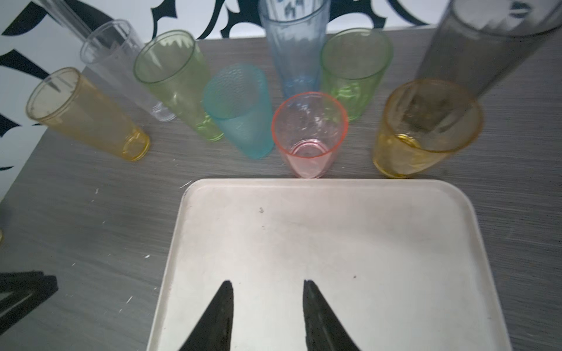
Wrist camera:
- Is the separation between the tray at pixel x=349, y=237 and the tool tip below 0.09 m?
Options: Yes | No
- No
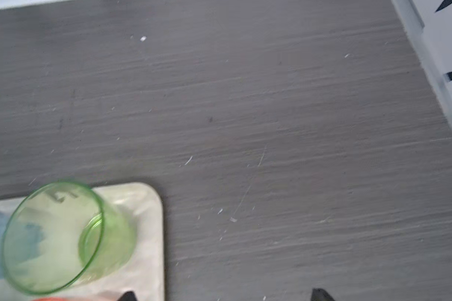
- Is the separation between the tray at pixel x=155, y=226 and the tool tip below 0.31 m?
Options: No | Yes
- Yes
